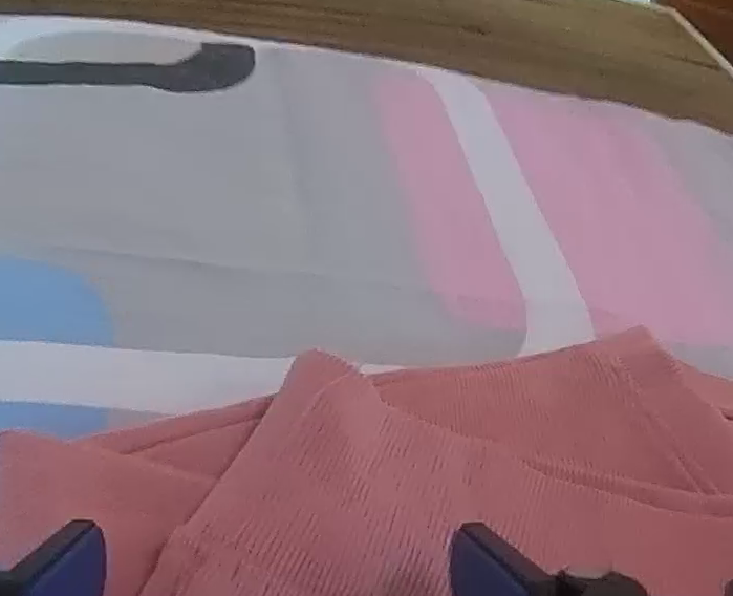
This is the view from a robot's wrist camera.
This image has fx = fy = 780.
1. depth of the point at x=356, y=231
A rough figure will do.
Roughly 11 in
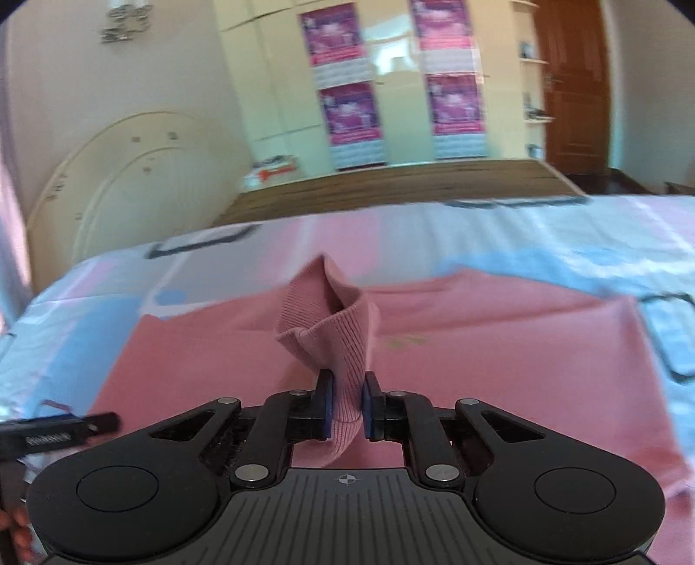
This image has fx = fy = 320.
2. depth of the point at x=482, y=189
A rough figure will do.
Roughly 52 in
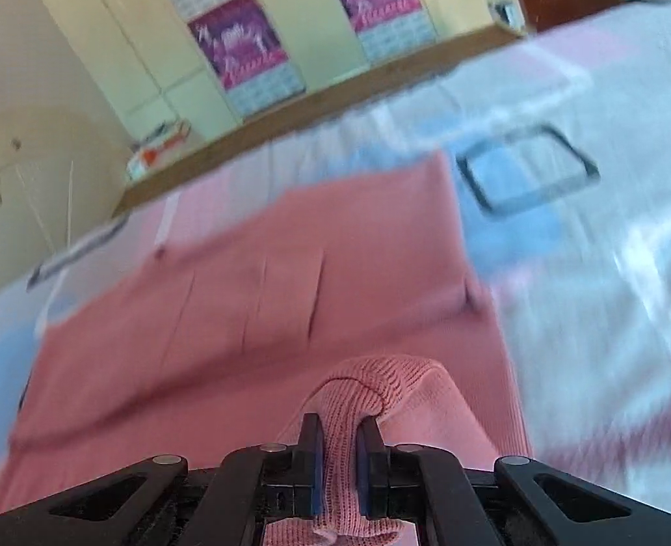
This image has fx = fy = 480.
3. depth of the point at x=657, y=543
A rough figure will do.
Roughly 2 in
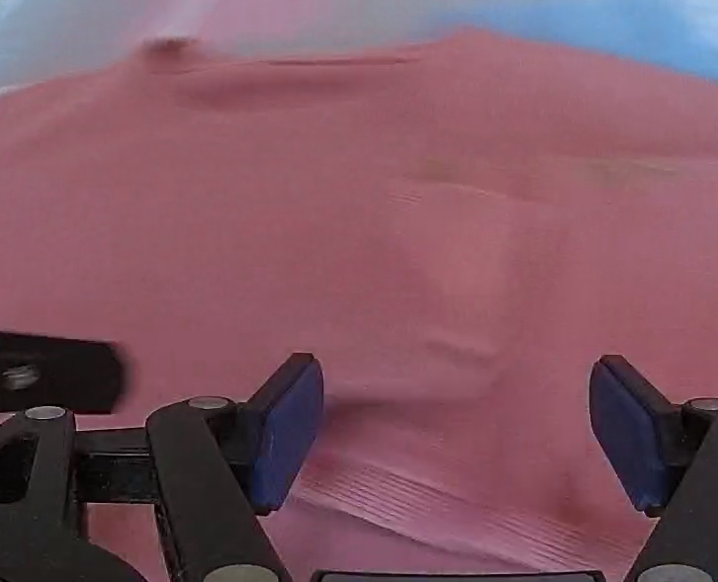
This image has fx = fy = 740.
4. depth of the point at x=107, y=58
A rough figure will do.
Roughly 17 in
